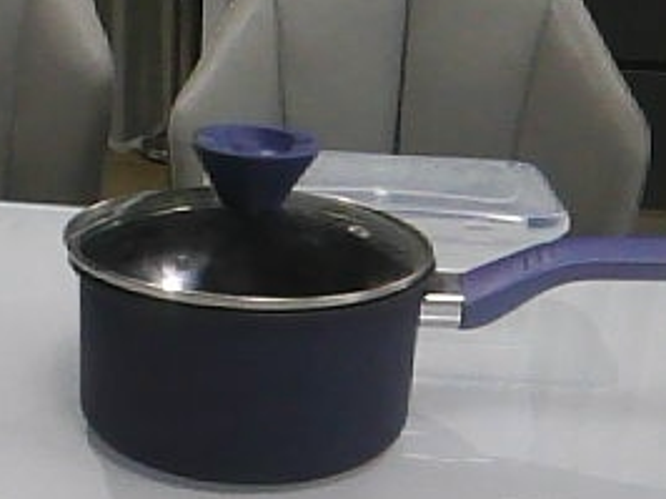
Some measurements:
Operator: Depth of the blue bowl from the viewer? Roughly is fine. Write numbers in words.
Robot: Fifty-six centimetres
Operator: Quick check: width of the blue bowl? Roughly is fine. Write numbers in words.
Robot: Five centimetres
